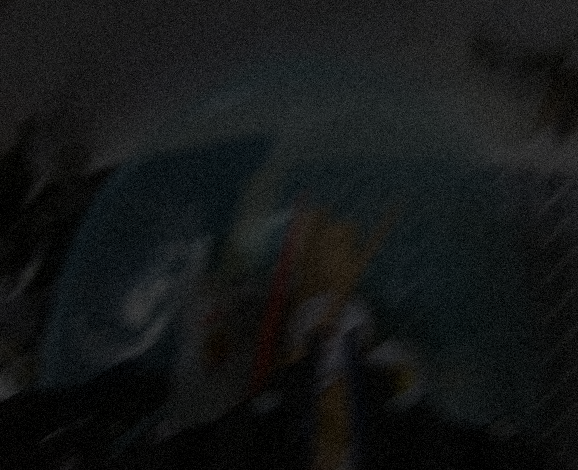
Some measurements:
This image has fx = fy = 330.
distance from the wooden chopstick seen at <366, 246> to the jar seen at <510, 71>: 0.181 m
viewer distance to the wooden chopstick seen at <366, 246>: 0.236 m
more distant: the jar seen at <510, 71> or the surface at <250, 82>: the surface at <250, 82>
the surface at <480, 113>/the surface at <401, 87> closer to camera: the surface at <480, 113>
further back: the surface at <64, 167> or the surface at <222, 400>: the surface at <64, 167>
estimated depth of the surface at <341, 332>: 0.178 m
